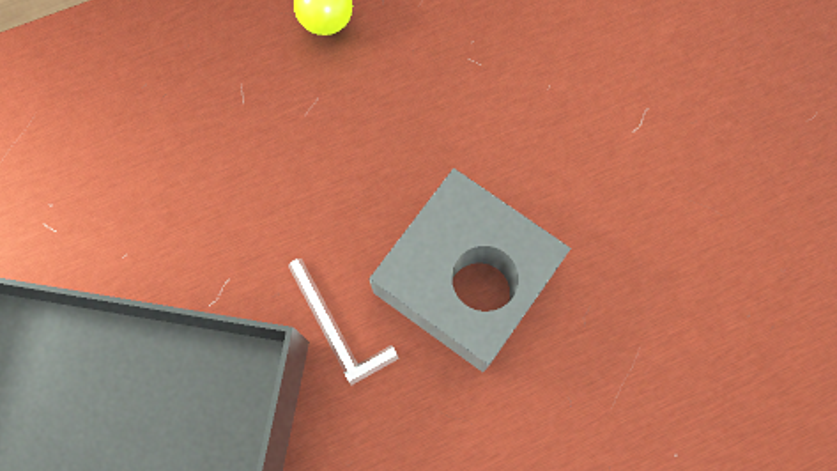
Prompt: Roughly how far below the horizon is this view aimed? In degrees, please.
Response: 75 degrees

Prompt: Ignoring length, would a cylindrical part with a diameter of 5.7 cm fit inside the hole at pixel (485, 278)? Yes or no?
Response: no

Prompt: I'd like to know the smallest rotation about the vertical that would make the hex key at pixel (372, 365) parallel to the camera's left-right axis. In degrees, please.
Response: 61 degrees

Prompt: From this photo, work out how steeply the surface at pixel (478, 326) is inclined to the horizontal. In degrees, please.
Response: 0 degrees

